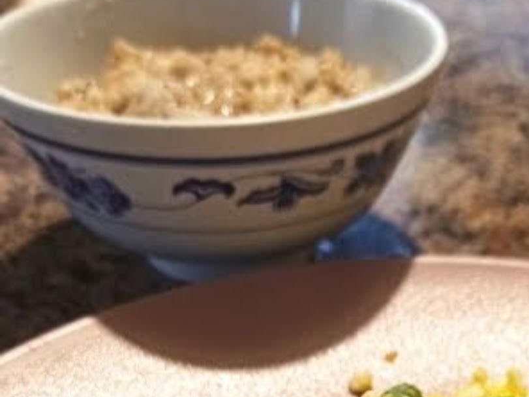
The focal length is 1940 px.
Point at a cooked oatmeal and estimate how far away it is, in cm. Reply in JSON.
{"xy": [216, 81], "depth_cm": 51.6}
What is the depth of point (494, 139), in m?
0.629
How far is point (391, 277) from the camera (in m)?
0.487
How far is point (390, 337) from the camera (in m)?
0.477
